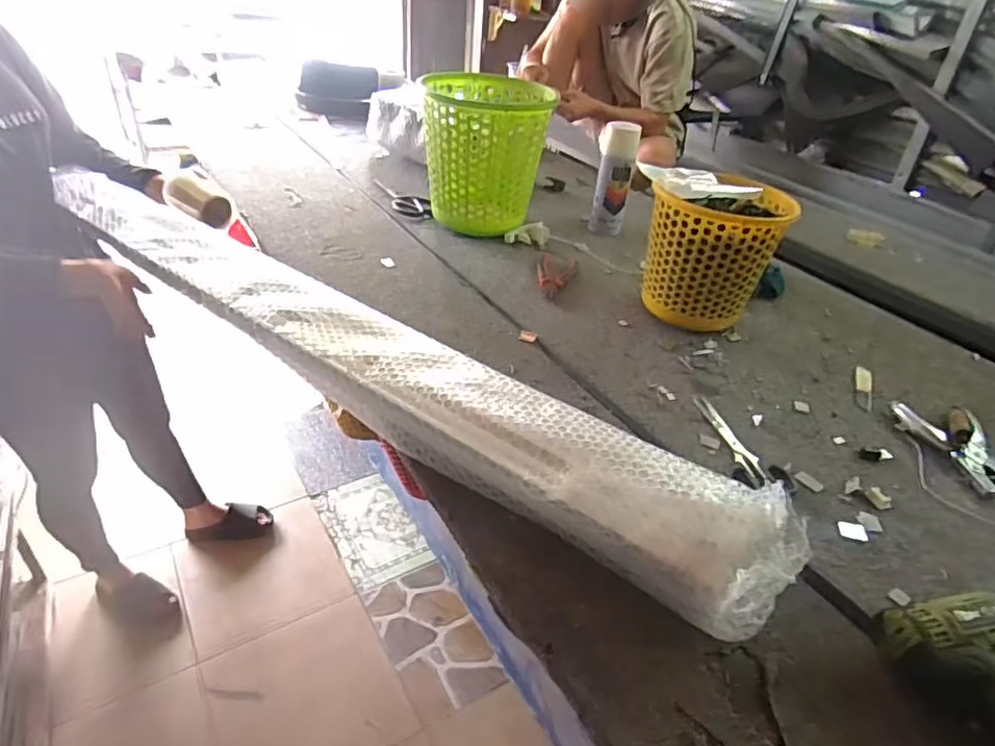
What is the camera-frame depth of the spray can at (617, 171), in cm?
113.0
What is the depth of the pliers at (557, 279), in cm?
101.2
